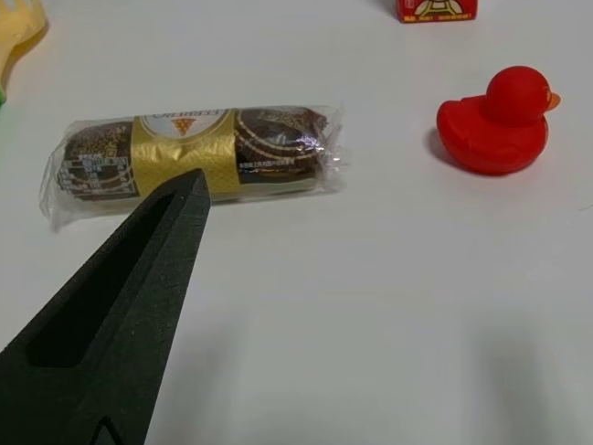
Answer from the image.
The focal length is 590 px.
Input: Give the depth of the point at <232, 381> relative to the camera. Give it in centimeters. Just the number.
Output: 21.3
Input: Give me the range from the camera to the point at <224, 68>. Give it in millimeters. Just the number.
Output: 358
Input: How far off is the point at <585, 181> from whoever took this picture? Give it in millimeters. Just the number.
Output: 256
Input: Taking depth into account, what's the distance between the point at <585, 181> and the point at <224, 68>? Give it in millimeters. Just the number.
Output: 214
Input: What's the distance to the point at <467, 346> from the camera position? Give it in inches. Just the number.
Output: 8.2
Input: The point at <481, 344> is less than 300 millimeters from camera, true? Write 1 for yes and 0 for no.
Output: 1
